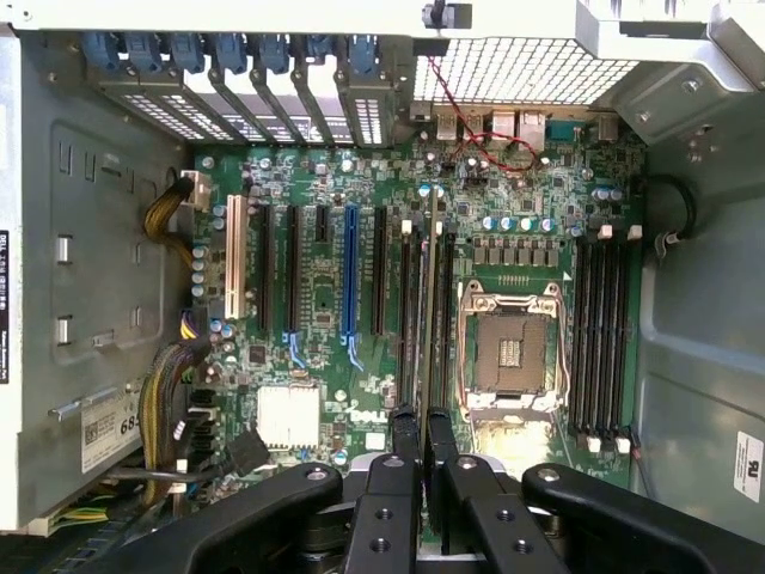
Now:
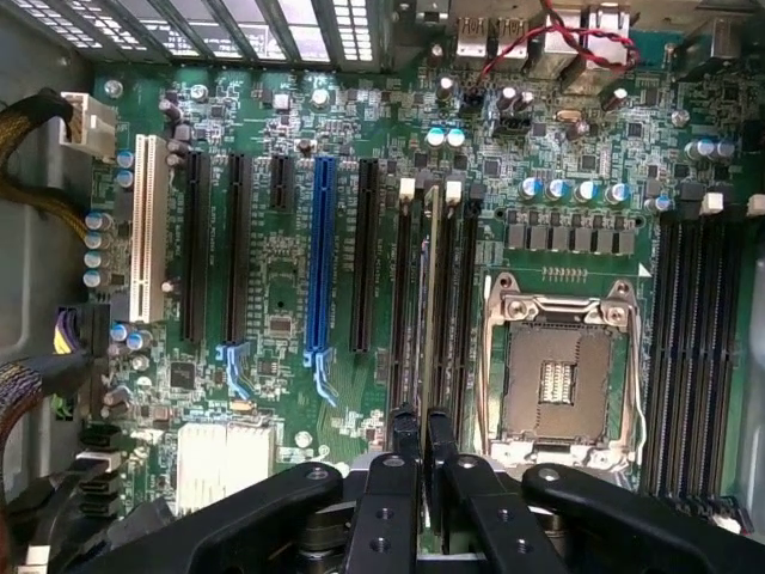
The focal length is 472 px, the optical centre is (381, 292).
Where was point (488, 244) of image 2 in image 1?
[461, 261]
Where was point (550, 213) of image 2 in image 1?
[503, 239]
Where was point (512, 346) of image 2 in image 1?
[479, 329]
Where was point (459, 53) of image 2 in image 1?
[438, 137]
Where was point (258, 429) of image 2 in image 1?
[310, 389]
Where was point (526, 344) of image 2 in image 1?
[488, 328]
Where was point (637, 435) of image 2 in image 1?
[565, 387]
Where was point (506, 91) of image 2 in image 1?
[470, 161]
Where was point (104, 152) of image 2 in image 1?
[203, 205]
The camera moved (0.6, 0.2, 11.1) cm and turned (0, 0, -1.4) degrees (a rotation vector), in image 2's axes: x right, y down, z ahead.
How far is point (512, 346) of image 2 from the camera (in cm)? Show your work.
Same point in image 1: (479, 329)
Lens distortion: small
With the camera's turn undone = (479, 329) rotated by (0, 0, 1.4) degrees = (478, 331)
Disparity in x = 478 − 512 = -34 px
Pixels from centre = 478 − 381 = 97 px
Depth = (focal length × move right − pixels from centre × move ahead) ÷ disparity = (472 × 0.6 − 97 × 11.1) ÷ (-34) = (283.2 − 1076.7) ÷ (-34) = -793.5 ÷ (-34) = 23.3 cm
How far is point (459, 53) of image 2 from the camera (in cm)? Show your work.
Same point in image 1: (438, 137)
Lens distortion: small
With the camera's turn undone = (438, 137) rotated by (0, 0, 1.4) degrees = (442, 138)
Disparity in y = 138 − 53 = 85 px
Pixels from centre = 138 − 292 = -154 px
Depth = (focal length × move down − pixels from centre × move ahead) ÷ disparity = (472 × 0.2 − (-154) × 11.1) ÷ 85 = (94.4 − (-1709.4)) ÷ 85 = 1803.8 ÷ 85 = 21.2 cm
